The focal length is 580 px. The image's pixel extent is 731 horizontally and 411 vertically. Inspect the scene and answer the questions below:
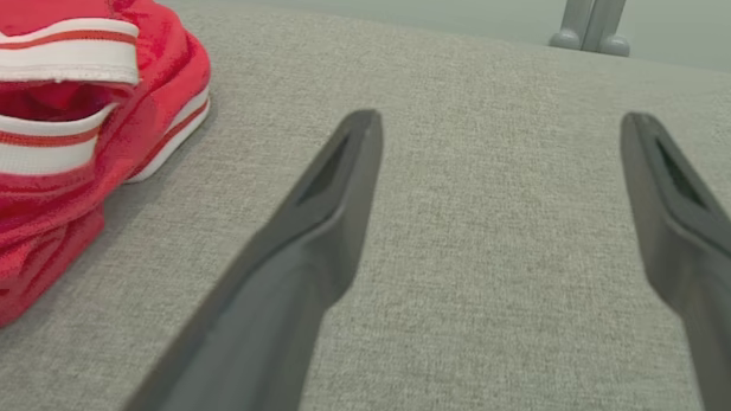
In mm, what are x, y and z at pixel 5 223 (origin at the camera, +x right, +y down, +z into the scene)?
(-109, 4, 204)

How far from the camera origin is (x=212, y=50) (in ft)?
1.16

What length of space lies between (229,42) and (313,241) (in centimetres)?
31.2

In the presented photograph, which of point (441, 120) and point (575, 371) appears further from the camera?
point (441, 120)

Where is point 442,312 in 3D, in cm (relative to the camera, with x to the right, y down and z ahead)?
(2.8, 3.8, 21.6)

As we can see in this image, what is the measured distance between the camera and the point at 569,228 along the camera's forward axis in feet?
0.80

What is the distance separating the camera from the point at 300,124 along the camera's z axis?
29.6cm

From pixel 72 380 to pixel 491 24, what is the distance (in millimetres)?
608

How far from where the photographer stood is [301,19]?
0.40 meters

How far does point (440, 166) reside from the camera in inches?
10.72

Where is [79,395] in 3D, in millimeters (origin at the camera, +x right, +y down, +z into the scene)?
(-82, 54, 200)

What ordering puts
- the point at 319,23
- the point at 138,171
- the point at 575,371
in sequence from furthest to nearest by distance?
the point at 319,23 > the point at 138,171 > the point at 575,371

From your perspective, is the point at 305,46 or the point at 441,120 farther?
the point at 305,46

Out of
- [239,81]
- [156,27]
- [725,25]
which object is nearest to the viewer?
[156,27]

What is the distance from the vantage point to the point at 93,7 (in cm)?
23.7

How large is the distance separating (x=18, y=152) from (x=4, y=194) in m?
0.01

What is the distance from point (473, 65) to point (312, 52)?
0.10m

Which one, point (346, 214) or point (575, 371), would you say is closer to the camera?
point (346, 214)

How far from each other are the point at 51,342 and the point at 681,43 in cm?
71.8

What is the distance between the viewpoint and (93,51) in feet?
0.70

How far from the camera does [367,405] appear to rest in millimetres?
195

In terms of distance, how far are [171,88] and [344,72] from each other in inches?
4.07

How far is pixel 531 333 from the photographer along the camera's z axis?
209 millimetres
